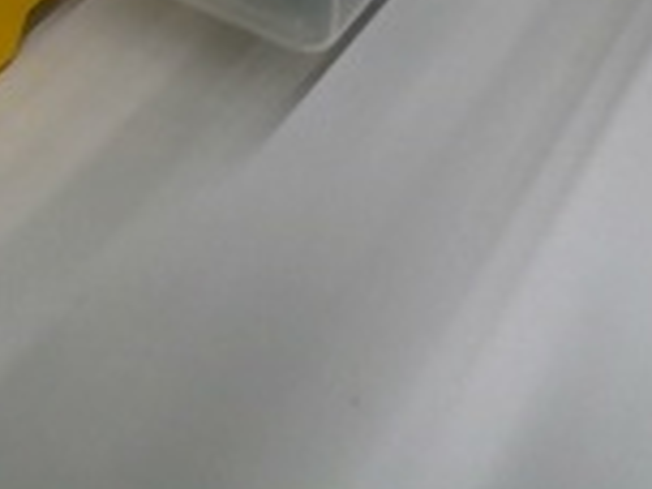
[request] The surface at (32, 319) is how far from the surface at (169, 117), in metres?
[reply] Around 0.059 metres, point to point.
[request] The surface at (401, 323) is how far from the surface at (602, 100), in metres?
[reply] Around 0.080 metres, point to point.
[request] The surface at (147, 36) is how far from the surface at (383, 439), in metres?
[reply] Around 0.121 metres, point to point.
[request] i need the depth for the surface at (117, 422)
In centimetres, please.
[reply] Its depth is about 17.2 centimetres.
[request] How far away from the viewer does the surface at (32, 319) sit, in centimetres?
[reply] Close to 18.4 centimetres.
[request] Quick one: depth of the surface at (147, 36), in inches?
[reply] The surface at (147, 36) sits about 9.2 inches away.
